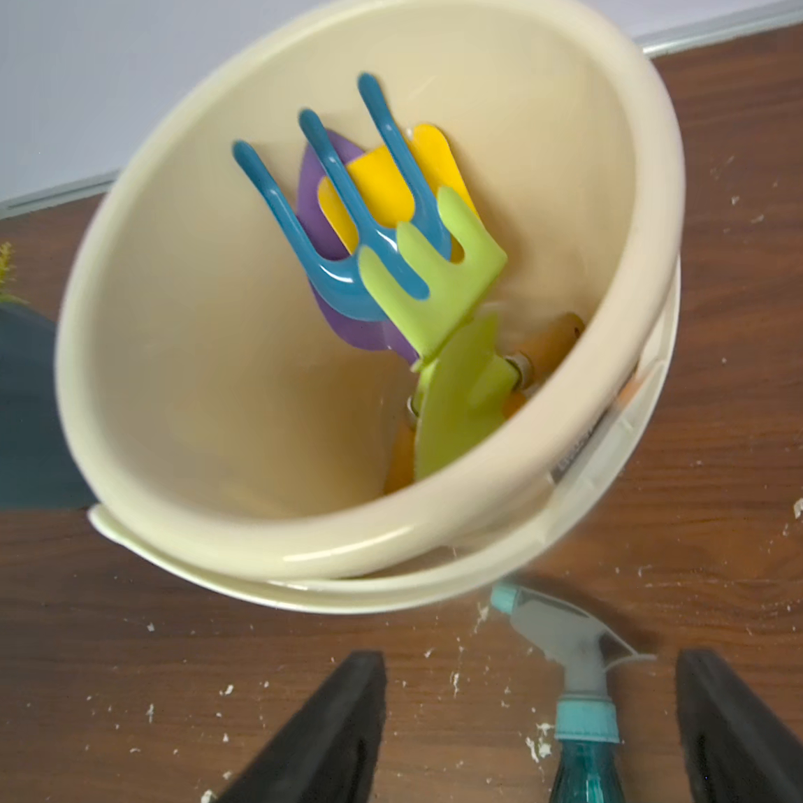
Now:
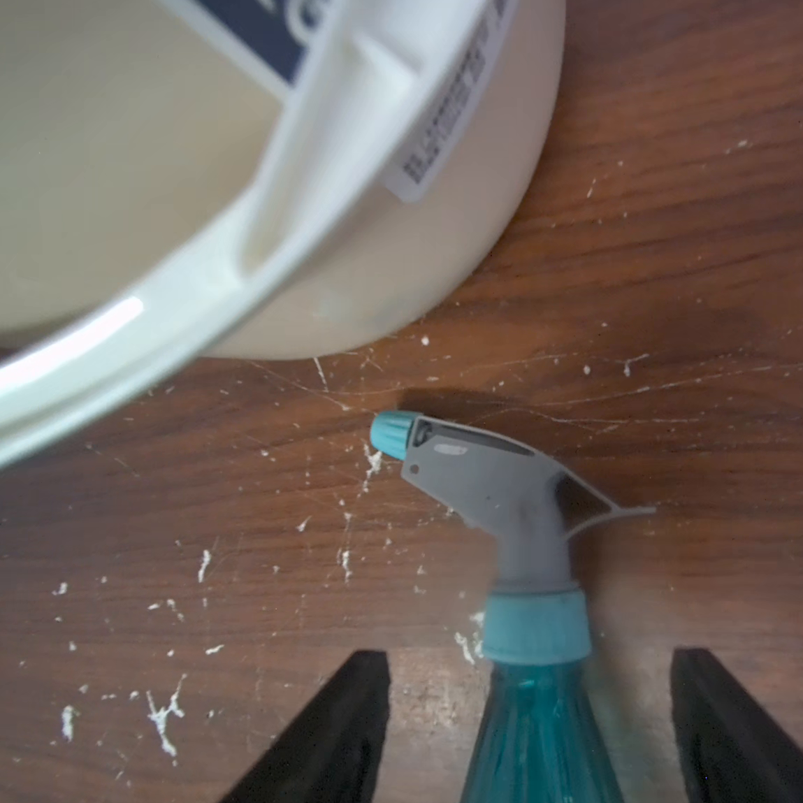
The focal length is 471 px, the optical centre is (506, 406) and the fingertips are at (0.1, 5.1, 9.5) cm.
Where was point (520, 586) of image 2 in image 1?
[580, 694]
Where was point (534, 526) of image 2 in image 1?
[588, 659]
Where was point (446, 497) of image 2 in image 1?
[534, 637]
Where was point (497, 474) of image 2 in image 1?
[567, 626]
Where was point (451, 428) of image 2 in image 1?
[539, 597]
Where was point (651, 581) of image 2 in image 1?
[653, 707]
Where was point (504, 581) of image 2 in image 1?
[570, 691]
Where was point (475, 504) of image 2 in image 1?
[552, 643]
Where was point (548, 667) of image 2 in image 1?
[597, 744]
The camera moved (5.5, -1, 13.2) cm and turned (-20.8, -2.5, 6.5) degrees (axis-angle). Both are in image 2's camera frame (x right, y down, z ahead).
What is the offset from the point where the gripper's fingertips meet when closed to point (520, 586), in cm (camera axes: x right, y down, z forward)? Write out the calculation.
In image 1: (580, 694)
Lens distortion: small, but non-square pixels can throw off triangulation
Depth by eye ≈ 13.9 cm
Right of the camera ≈ 0.4 cm
Down from the camera ≈ 5.0 cm
Offset = (right, down, depth) - fingertips = (0.4, 5.0, 13.9) - (0.1, 5.1, 9.5) = (0.3, -0.1, 4.4) cm
Between the fingers? no
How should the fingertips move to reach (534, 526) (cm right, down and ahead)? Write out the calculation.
In image 1: (588, 659)
Lens distortion: small
Corrected for the turn = (588, 659) rotated by (20.8, 2.5, -6.5) degrees = (616, 459)
Parallax in x = 616 - 534 = 82 px
Pixels from centre = 616 - 506 = 110 px
Depth = (focal length * move right - pixels from centre * move ahead) / parallax = (471 * 5.5 - 110 * 13.2) / 82 = (2590.5 - 1452) / 82 = 1138.5 / 82 = 13.9 cm
Right of the camera ≈ 0.8 cm
Down from the camera ≈ 3.3 cm
Offset = (right, down, depth) - fingertips = (0.8, 3.3, 13.9) - (0.1, 5.1, 9.5) = (0.7, -1.8, 4.4) cm
Between the fingers? no
